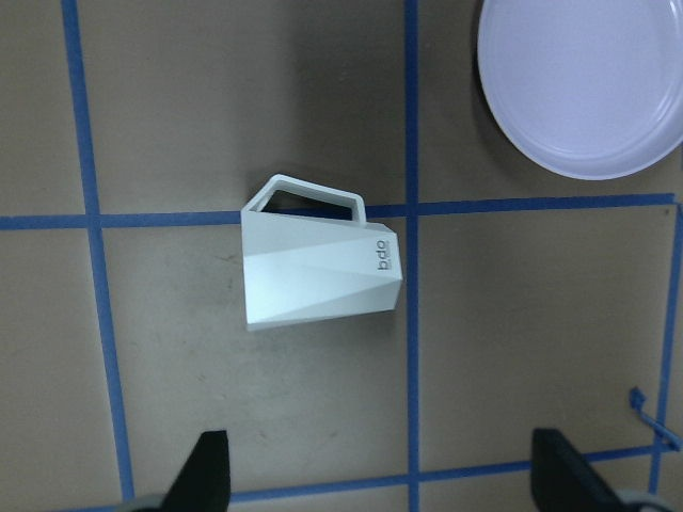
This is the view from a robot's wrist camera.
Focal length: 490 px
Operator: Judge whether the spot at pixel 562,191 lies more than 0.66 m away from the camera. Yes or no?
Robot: no
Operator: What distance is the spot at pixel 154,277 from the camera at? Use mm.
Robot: Around 376 mm.
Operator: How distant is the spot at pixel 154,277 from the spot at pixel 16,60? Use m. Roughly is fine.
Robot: Roughly 0.17 m.
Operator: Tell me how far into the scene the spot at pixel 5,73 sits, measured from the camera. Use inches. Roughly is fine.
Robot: 13 in from the camera.
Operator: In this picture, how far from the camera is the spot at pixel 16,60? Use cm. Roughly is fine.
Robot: It's 33 cm away.
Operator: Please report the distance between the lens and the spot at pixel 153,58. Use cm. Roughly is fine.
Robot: That's 35 cm.
